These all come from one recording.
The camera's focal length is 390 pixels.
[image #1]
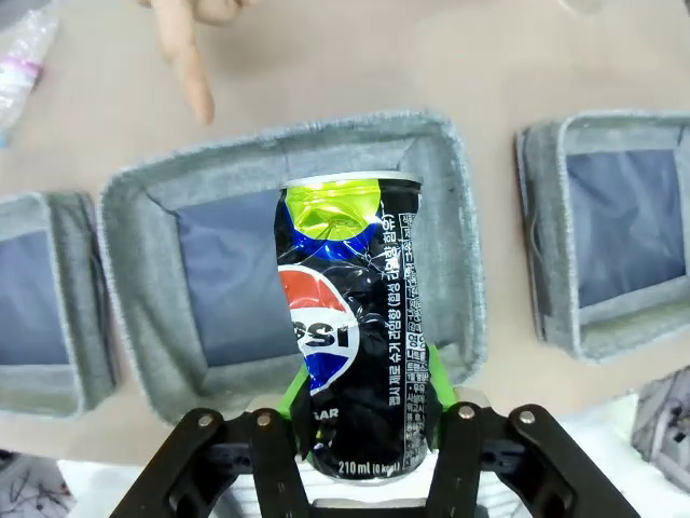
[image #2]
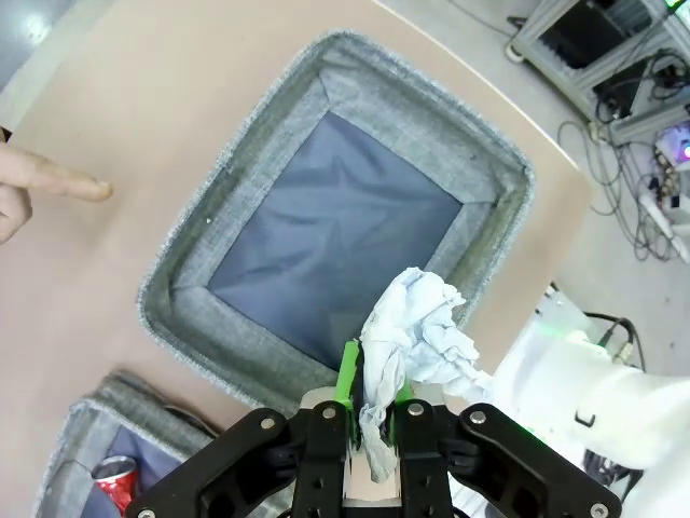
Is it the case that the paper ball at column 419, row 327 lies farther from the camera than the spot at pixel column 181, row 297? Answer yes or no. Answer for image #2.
No

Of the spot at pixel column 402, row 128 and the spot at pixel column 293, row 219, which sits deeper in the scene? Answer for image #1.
The spot at pixel column 402, row 128

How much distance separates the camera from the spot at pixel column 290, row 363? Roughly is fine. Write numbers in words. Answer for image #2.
Thirty-four centimetres

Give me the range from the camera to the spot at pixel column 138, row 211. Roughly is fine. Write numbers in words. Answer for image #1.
Thirty-one centimetres

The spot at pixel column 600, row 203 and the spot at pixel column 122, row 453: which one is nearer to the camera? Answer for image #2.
The spot at pixel column 122, row 453

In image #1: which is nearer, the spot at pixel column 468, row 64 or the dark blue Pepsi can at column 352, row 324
The dark blue Pepsi can at column 352, row 324

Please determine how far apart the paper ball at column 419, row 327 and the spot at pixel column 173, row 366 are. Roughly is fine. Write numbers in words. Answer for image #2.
Twenty-nine centimetres

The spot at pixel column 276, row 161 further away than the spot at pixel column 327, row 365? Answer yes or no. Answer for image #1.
Yes

